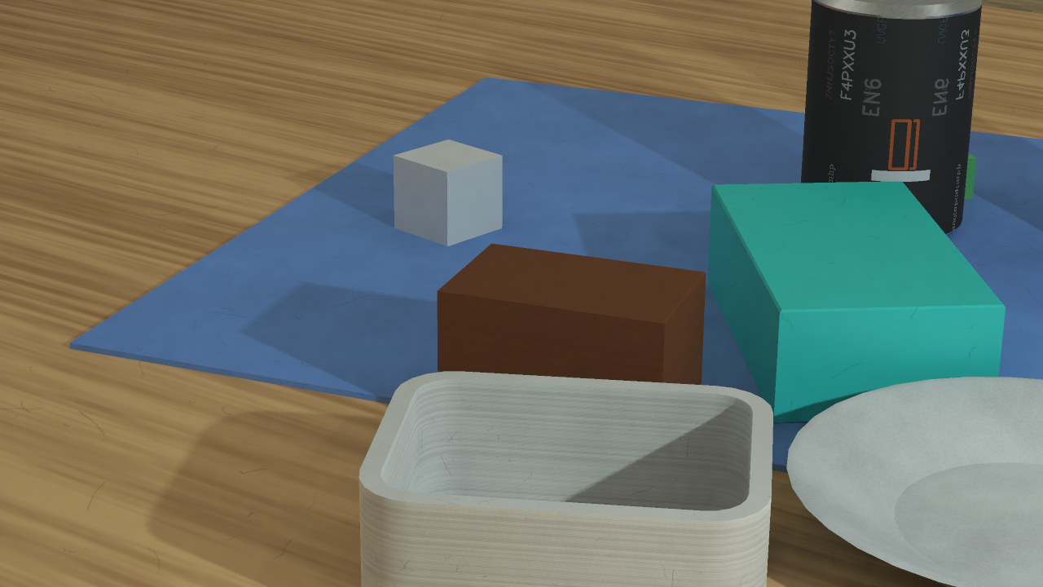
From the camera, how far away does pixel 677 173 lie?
1006mm

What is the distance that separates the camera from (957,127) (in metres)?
0.893

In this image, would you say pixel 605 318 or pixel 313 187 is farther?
pixel 313 187

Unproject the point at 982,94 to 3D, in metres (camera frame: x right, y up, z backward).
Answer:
(0.262, 0.113, -1.154)

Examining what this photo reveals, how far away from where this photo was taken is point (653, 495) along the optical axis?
0.666 m

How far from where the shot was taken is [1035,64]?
1.216 meters

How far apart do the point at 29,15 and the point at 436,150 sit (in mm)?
496

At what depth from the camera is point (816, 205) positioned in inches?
32.44

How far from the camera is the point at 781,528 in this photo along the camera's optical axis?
2.174 feet

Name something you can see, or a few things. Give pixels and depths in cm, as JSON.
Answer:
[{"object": "block", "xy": [572, 318], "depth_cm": 69.6}]

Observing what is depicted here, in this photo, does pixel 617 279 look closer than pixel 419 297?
Yes

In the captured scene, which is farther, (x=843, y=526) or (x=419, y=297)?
(x=419, y=297)

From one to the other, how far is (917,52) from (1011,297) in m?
0.112

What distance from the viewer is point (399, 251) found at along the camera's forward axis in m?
0.898

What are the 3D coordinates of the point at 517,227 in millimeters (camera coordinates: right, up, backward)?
(-2, 30, -929)

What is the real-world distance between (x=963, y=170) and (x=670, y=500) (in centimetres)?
31.1

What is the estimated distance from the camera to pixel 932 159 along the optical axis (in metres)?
0.890

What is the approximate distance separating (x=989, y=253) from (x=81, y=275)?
1.304ft
